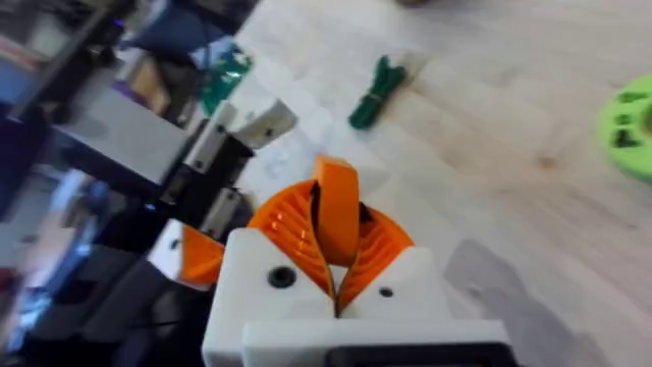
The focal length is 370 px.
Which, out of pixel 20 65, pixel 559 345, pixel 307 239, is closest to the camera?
pixel 307 239

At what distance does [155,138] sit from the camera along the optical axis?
34.5cm

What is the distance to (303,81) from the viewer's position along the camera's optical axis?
633mm

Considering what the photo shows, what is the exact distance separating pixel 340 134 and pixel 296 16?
350 millimetres

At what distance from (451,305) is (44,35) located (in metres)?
5.17

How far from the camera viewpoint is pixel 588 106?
0.32 meters

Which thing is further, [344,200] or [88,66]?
[88,66]

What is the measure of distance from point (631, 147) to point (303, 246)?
0.26 metres

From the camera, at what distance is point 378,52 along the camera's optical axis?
0.53 meters

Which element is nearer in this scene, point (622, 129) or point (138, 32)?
point (622, 129)

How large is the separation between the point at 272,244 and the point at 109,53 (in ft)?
0.92

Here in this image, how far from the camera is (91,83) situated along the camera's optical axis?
32.3 centimetres

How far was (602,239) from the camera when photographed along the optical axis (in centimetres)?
27.6

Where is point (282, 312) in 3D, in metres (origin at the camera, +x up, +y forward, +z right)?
(-0.045, 0.126, -0.016)

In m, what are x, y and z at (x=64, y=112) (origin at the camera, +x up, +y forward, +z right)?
(0.055, 0.311, -0.222)

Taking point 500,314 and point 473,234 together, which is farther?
point 473,234

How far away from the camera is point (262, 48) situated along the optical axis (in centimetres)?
78.1

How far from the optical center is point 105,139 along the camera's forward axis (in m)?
0.33

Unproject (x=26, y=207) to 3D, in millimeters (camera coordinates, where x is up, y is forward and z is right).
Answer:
(-159, 2015, -1643)

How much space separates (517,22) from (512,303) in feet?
0.96

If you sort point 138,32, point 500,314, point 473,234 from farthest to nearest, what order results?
point 138,32 → point 473,234 → point 500,314

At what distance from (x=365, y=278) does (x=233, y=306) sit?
5.4cm

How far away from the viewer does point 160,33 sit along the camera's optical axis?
1264 millimetres
